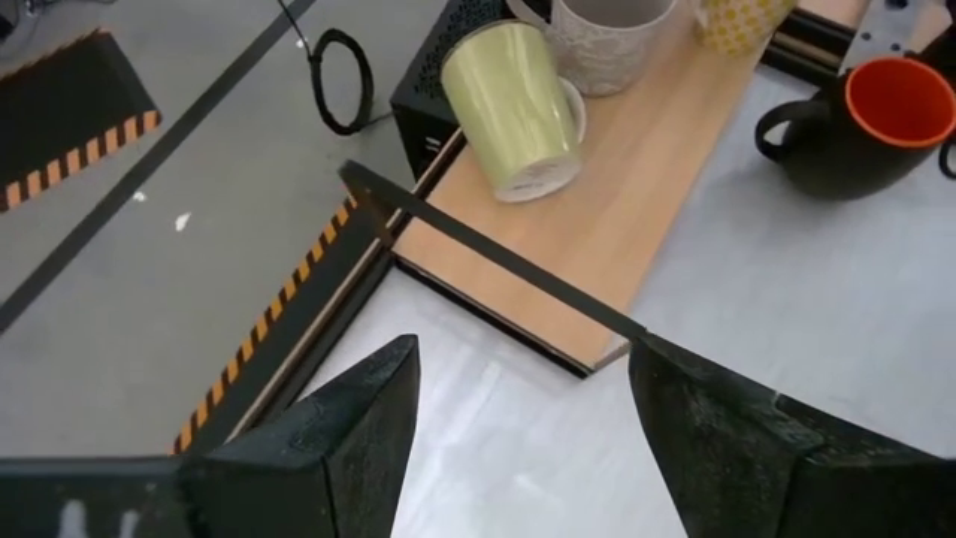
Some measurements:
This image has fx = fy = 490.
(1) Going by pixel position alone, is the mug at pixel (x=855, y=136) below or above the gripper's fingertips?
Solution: Above.
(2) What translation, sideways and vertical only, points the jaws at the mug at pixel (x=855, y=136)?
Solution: 29.1 cm to the right, 2.7 cm up.
